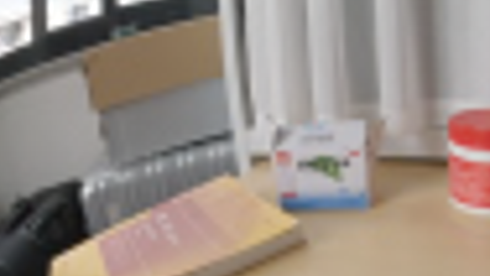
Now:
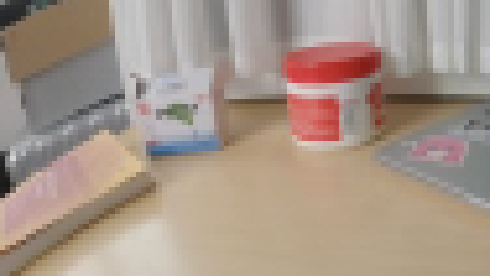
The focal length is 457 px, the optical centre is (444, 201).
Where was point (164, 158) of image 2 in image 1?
[303, 213]
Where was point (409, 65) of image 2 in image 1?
out of view
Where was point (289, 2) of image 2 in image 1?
[436, 61]
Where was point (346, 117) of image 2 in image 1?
out of view
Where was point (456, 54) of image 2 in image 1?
out of view
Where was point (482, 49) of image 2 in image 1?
out of view
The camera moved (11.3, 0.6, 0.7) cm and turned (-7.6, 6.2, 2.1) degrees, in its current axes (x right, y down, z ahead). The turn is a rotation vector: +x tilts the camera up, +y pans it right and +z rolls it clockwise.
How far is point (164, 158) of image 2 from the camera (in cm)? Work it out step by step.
Match in image 1: (303, 213)
Lens distortion: too large to triangulate
Estimated depth ≈ 43.8 cm
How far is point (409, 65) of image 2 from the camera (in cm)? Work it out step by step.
Match in image 1: out of view, so can't triangulate
Estimated depth ≈ 46.3 cm
